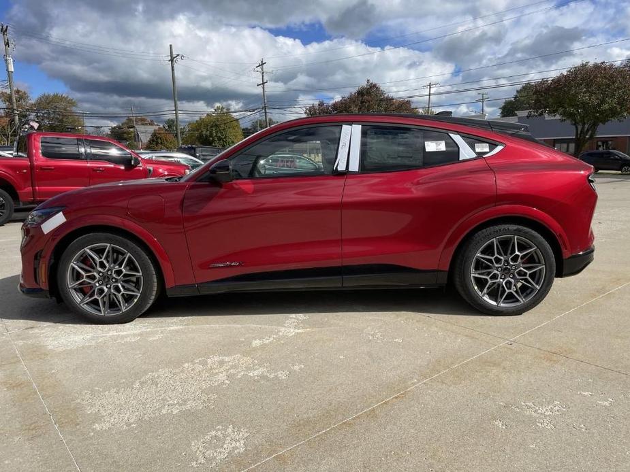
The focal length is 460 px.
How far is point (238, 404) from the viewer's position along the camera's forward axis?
8.51 feet

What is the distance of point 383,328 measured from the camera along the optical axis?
3.59 m

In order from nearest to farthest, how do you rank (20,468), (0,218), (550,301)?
1. (20,468)
2. (550,301)
3. (0,218)

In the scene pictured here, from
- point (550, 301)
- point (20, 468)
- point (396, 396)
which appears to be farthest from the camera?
point (550, 301)

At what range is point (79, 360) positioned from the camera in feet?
10.4

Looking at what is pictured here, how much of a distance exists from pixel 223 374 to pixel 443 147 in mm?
2403

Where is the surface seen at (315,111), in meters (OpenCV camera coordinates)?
(0.07, -12.69, 46.31)

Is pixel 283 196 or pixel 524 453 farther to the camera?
pixel 283 196

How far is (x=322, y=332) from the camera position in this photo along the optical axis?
3545mm

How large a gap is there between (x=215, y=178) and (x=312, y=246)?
924 mm

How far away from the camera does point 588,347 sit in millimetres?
3174

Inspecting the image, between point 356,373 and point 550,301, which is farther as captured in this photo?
point 550,301

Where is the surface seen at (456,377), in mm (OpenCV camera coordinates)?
(874, 876, 2812)

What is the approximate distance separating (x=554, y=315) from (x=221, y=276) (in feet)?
9.10

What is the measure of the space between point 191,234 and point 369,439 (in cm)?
208

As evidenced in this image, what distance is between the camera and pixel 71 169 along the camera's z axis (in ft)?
31.4

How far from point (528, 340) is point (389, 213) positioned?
1375mm

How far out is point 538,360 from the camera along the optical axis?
9.87 feet

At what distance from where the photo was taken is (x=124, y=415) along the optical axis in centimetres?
250

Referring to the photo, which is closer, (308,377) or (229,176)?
(308,377)

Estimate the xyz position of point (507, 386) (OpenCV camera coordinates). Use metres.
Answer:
(1.14, 0.89, 2.70)

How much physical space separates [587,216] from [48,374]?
164 inches

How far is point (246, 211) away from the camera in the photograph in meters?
3.54
